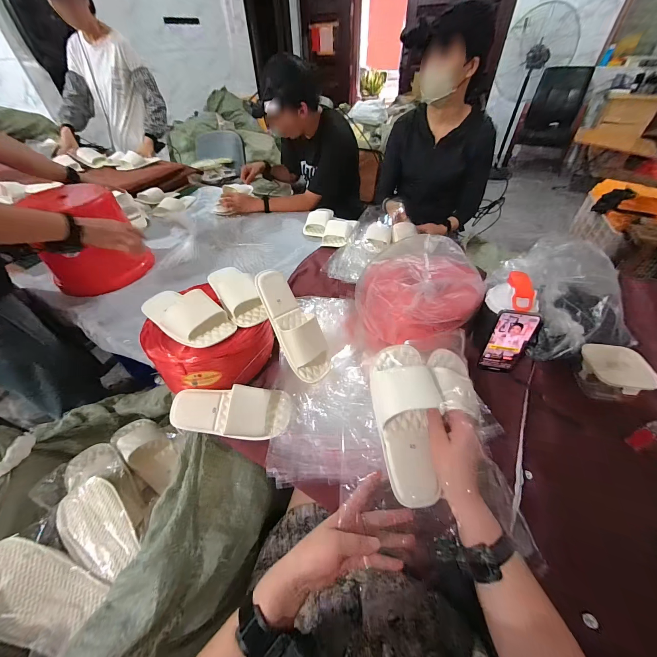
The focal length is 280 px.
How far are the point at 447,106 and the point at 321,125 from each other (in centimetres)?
59.5

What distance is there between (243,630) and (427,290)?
58.3 cm

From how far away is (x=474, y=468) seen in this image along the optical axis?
0.387 meters

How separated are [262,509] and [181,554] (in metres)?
0.162

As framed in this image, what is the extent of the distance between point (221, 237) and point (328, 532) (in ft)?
3.722

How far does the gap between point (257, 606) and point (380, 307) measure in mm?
517

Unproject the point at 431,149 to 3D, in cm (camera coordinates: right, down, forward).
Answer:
(41.6, -72.3, 113.3)

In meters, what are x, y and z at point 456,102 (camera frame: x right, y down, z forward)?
(0.458, -0.804, 1.002)

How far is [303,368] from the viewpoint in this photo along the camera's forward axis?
60.4 centimetres

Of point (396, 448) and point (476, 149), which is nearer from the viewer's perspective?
point (396, 448)

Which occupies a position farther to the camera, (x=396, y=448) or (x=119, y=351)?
(x=119, y=351)

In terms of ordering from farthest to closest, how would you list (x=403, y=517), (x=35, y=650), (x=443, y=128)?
(x=443, y=128), (x=35, y=650), (x=403, y=517)

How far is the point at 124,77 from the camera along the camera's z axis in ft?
5.253

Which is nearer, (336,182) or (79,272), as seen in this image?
(79,272)

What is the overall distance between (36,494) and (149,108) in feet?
6.692

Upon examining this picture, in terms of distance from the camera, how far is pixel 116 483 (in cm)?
58.8

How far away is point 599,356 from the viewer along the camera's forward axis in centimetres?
60.5

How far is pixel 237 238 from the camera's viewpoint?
1.190m

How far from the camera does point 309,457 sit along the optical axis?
0.502 metres

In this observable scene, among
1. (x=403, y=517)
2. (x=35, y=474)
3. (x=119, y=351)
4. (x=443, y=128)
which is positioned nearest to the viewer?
(x=403, y=517)

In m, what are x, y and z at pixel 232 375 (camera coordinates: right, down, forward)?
(-0.202, 0.099, 0.592)

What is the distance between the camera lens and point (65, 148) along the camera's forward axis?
162.0 centimetres

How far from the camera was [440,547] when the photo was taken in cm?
35.3
